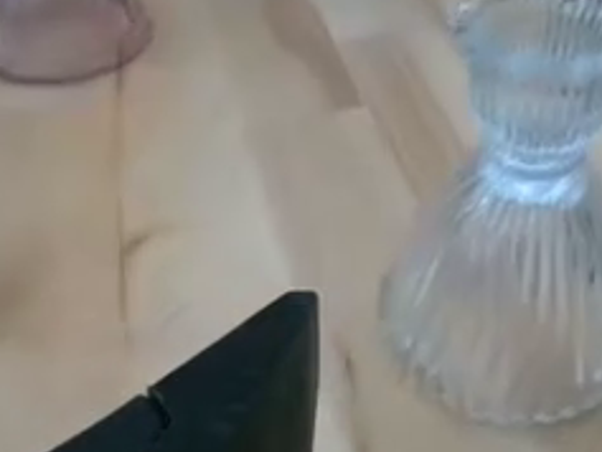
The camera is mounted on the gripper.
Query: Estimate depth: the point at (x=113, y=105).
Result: 12.1 in.
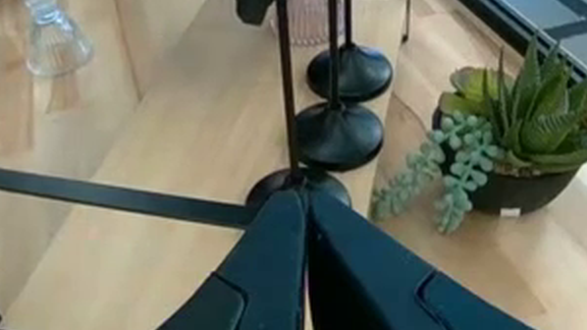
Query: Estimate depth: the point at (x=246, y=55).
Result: 21.9 in.
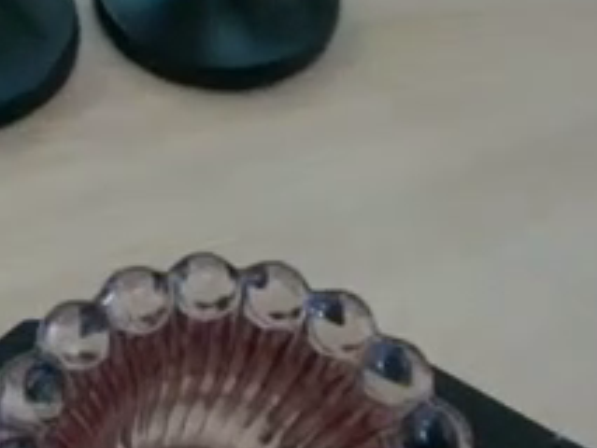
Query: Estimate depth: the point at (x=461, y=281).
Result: 8.9 in.
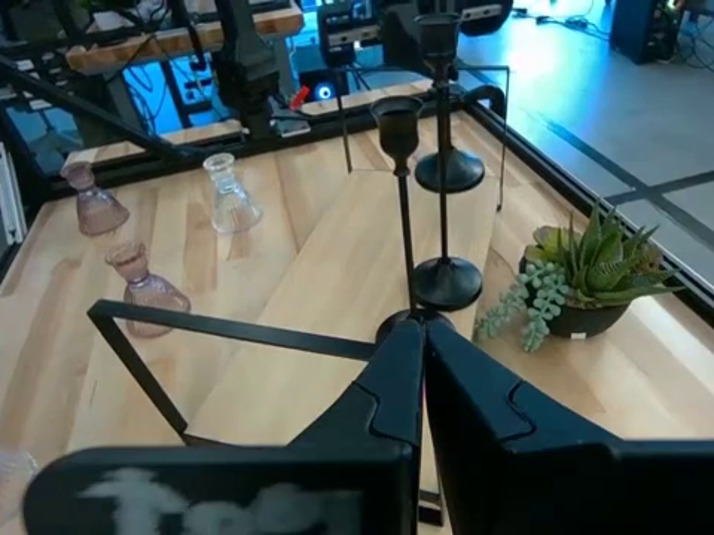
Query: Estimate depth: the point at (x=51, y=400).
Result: 18.7 in.
